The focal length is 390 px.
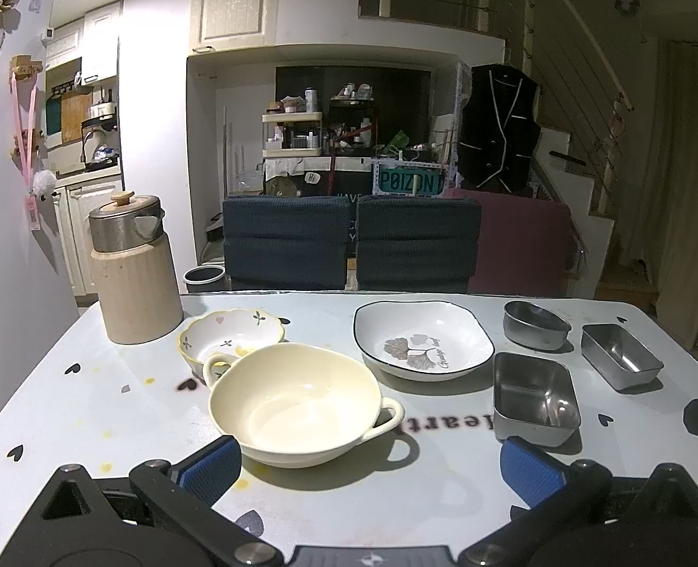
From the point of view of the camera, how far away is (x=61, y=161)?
2278 mm

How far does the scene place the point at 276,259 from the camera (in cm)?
113.5

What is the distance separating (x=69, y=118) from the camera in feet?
7.05

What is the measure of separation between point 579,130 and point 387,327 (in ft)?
6.97

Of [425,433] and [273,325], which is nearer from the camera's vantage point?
[425,433]

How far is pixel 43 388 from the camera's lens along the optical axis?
45.1 cm

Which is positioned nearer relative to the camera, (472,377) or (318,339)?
(472,377)

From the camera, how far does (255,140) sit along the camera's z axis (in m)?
2.40

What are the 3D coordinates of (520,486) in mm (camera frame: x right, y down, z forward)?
(56, 64, 107)

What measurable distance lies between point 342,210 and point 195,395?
68.9 cm

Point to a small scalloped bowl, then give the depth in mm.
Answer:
(230, 332), 573 mm

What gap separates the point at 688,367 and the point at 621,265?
2581 millimetres

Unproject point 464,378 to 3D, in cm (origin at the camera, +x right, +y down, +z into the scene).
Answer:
(15.7, 12.7, 50.7)

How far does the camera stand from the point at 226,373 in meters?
0.43

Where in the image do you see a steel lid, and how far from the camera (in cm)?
[127, 229], 51.6 cm

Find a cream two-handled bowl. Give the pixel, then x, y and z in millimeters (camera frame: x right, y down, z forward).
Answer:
[296,403], at (-65, 143, 457)

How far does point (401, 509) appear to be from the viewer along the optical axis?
1.048 feet

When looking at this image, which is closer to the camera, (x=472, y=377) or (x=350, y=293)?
(x=472, y=377)

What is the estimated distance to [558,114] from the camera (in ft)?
6.28

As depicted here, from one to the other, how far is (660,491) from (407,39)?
84.90 inches
